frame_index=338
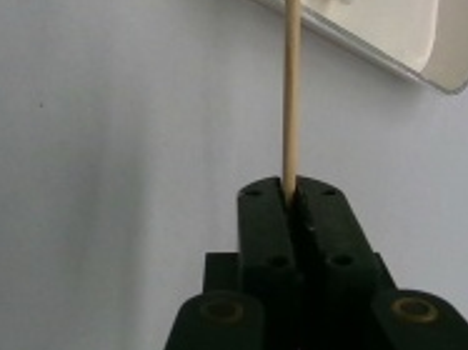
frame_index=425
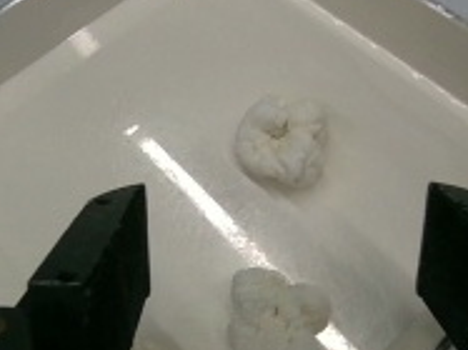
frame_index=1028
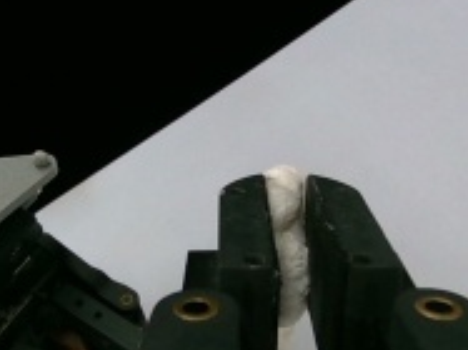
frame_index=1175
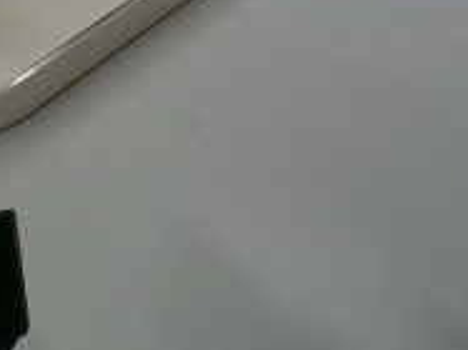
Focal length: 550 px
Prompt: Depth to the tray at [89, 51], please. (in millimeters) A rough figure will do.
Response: Somewhere near 185 mm.

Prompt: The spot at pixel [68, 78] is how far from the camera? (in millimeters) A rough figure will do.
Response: Close to 186 mm.

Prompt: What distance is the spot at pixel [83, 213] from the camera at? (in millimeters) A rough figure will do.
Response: 156 mm from the camera.

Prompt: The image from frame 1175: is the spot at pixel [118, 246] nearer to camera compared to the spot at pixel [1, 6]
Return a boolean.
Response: true

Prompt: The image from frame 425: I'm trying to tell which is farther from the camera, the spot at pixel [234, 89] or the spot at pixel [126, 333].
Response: That's the spot at pixel [234, 89].

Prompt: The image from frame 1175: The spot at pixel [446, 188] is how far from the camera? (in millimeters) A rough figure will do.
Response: Estimated at 143 mm.

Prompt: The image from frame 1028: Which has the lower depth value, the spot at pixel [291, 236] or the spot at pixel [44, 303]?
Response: That would be the spot at pixel [291, 236].

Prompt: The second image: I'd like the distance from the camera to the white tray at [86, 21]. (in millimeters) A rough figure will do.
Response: I'd say 179 mm.

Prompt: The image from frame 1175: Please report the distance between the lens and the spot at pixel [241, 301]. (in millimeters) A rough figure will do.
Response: That's 131 mm.

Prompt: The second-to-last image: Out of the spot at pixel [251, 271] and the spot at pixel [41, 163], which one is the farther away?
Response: The farther one is the spot at pixel [41, 163].

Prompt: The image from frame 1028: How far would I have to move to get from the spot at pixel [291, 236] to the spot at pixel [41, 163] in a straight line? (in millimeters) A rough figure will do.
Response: About 88 mm, straight-line.

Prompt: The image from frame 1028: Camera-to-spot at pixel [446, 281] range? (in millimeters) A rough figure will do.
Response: 261 mm or so.

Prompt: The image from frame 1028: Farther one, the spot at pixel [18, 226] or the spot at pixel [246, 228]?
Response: The more distant is the spot at pixel [18, 226].

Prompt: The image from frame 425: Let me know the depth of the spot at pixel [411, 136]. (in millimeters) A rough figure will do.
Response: That's 143 mm.

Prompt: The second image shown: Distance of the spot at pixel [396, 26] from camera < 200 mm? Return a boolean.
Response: true

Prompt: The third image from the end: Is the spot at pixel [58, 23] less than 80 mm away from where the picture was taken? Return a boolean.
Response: false

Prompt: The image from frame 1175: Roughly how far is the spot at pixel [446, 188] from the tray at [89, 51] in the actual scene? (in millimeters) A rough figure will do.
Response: Roughly 122 mm.

